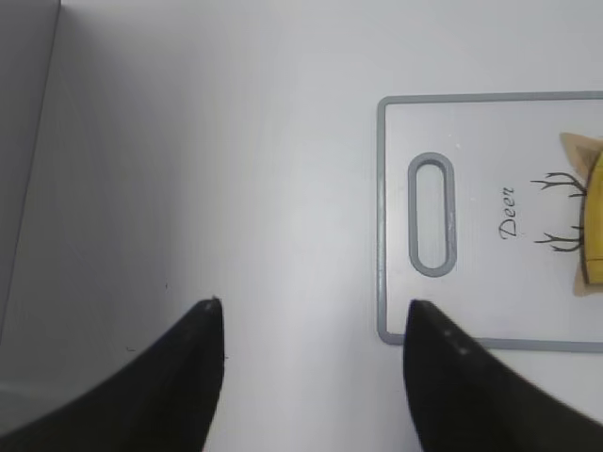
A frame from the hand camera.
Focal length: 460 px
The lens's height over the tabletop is 42.6 cm.
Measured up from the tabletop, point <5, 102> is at 5.0 cm.
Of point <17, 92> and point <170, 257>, point <17, 92> is higher.
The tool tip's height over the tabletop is 30.2 cm.
